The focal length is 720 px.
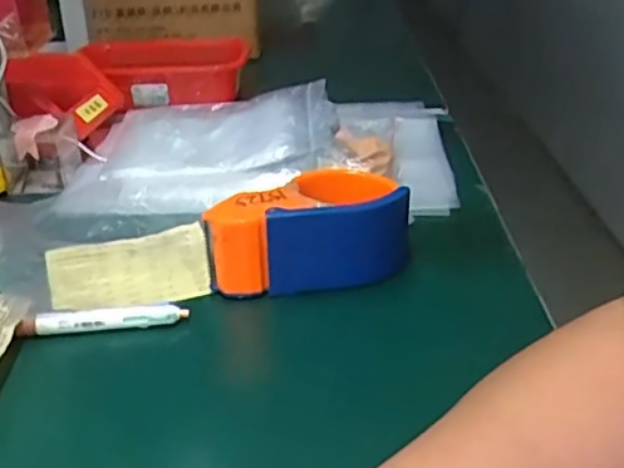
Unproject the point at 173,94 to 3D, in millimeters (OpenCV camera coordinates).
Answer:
(-160, -161, 836)

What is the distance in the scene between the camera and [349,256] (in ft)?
1.586

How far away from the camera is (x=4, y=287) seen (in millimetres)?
484

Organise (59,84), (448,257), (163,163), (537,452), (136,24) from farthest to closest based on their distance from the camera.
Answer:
(136,24), (59,84), (163,163), (448,257), (537,452)

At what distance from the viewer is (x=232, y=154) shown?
60.9 cm

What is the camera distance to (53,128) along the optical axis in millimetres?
653

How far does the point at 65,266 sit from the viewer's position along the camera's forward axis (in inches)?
20.56

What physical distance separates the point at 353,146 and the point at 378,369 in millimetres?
228

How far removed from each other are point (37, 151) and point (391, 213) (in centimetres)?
32.8

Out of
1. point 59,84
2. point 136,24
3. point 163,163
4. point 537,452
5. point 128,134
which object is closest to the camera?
point 537,452

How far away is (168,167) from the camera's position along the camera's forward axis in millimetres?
604

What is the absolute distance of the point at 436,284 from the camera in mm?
514

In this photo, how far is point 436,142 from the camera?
0.701m

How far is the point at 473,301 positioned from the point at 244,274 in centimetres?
16.5

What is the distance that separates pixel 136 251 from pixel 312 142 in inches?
6.71

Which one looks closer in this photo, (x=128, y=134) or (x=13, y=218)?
(x=13, y=218)

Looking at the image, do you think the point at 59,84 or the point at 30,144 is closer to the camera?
the point at 30,144

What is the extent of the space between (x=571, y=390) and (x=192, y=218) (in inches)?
13.81

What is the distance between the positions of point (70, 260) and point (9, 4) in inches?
8.88

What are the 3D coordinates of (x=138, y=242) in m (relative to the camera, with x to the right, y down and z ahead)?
(-0.134, 0.007, 0.557)

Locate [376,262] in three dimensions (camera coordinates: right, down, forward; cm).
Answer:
(4.4, 2.0, 49.1)

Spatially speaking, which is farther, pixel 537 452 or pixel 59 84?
pixel 59 84

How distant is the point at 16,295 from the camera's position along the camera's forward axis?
0.476 metres
